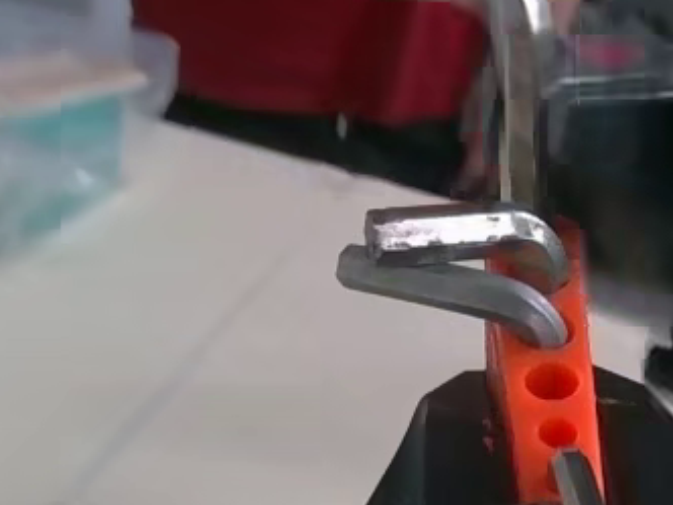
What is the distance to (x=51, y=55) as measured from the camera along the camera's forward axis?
0.533 meters

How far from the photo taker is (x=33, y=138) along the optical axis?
1.452 ft

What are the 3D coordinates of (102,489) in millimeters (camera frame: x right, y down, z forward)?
(-85, 87, 298)

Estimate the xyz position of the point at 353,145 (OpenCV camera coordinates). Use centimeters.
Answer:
(2.0, -10.7, 83.2)

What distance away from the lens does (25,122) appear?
0.436 meters

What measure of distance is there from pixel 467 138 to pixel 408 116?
0.064 m

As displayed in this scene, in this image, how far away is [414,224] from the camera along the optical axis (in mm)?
69

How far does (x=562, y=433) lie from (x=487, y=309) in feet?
0.041

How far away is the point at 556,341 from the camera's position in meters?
0.069

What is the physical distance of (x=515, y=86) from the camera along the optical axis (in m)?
0.076

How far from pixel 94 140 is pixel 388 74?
37.3cm

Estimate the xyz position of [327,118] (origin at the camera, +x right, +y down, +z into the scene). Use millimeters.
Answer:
(-7, -131, 823)

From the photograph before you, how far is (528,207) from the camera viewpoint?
72 mm

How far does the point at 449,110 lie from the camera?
2.701 ft

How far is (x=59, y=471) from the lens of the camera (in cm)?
30.3
